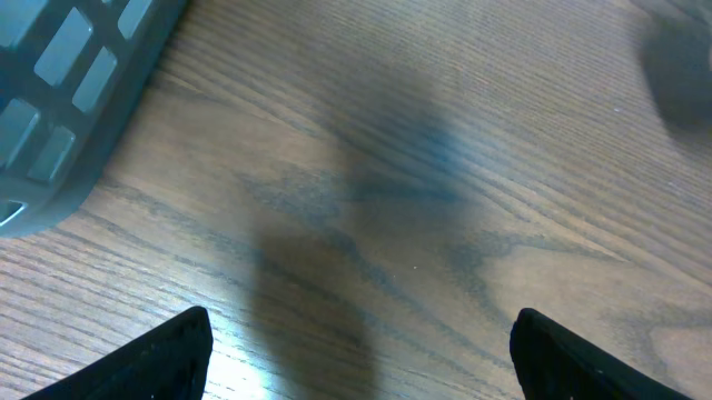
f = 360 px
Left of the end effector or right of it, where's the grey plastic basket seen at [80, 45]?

left

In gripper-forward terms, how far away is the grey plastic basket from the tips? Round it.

roughly 3in

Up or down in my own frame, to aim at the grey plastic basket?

up

